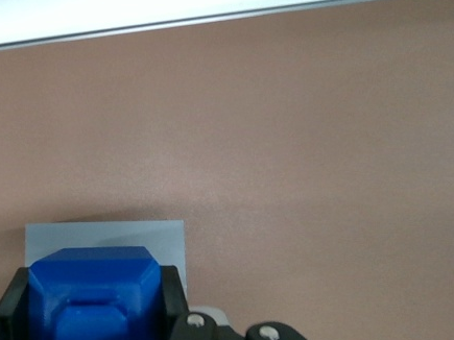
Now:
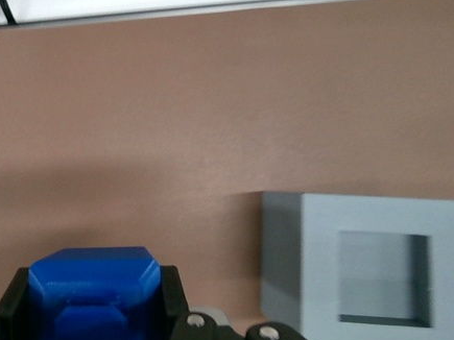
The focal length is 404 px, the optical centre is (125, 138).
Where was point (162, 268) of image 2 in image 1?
on the gripper
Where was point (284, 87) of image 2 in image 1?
[73, 117]
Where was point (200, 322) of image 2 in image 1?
on the gripper
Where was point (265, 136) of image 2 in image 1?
[55, 166]
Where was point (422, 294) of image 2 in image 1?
hidden
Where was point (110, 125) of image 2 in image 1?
out of view
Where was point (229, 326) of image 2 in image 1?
on the gripper
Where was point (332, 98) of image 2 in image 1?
[120, 126]
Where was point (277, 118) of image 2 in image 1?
[66, 148]
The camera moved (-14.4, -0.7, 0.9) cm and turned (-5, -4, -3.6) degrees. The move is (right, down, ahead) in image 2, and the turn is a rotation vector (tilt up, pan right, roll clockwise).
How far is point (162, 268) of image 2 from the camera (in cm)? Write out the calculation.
In image 1: it moves with the camera, so can't triangulate
Depth by eye ≈ 14.1 cm
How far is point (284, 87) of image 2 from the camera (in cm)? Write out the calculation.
In image 1: (73, 117)
Lens distortion: small
Corrected for the turn = (73, 117) rotated by (5, 4, 3.6) degrees = (104, 79)
Parallax in x = 104 - 284 = -180 px
Pixels from centre = 104 - 125 = -21 px
Depth = (focal length · move right - pixels from centre · move ahead) / parallax = (404 · (-14.4) - (-21) · 0.9) / (-180) = (-5817.6 - (-18.9)) / (-180) = -5798.7 / (-180) = 32.2 cm
